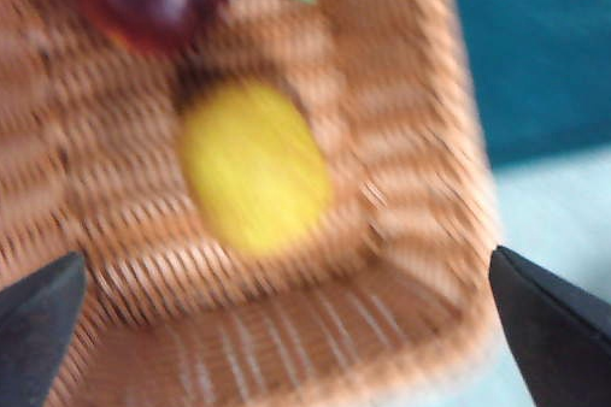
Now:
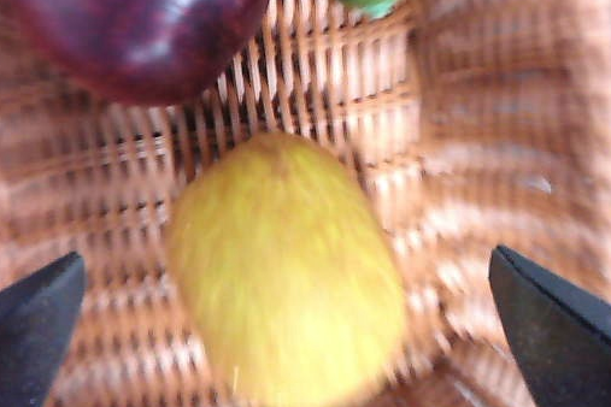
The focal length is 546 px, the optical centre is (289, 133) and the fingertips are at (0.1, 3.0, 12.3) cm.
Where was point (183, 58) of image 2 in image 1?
[187, 17]
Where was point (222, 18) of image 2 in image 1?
out of view
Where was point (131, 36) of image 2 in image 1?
[157, 1]
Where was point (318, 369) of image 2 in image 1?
[276, 214]
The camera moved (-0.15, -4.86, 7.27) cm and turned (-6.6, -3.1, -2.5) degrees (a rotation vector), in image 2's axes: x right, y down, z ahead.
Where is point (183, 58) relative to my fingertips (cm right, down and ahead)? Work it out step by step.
In image 1: (187, 17)
Lens distortion: small
Corrected for the turn = (187, 17) rotated by (6.6, 3.1, 2.5) degrees = (221, -53)
Shift in y = -53 - 58 = -111 px
Pixels from centre = -53 - 133 = -186 px
Depth = (focal length · move down - pixels from centre · move ahead) / shift = (546 · (-4.86) - (-186) · 7.27) / (-111) = (-2653.56 - (-1352.22)) / (-111) = -1301.34 / (-111) = 11.7 cm
Right of the camera = (x - centre x) · depth / focal length = (183 - 289) · 11.7 / 546 = -2.3 cm
Down from the camera = (y - centre y) · depth / focal length = (58 - 133) · 11.7 / 546 = -1.6 cm
Offset = (right, down, depth) - fingertips = (-2.3, -1.6, 11.7) - (0.1, 3.0, 12.3) = (-2.4, -4.6, -0.6) cm
Would the fingertips close on that exact spot? no
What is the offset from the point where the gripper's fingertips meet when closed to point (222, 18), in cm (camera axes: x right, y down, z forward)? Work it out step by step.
In image 1: out of view, so can't triangulate
Estimated depth ≈ 11.6 cm
Right of the camera = (x - centre x) · depth / focal length = (222 - 289) · 11.6 / 546 = -1.4 cm
Down from the camera = (y - centre y) · depth / focal length = (18 - 133) · 11.6 / 546 = -2.4 cm
Offset = (right, down, depth) - fingertips = (-1.4, -2.4, 11.6) - (0.1, 3.0, 12.3) = (-1.5, -5.4, -0.7) cm
Would the fingertips close on that exact spot? no
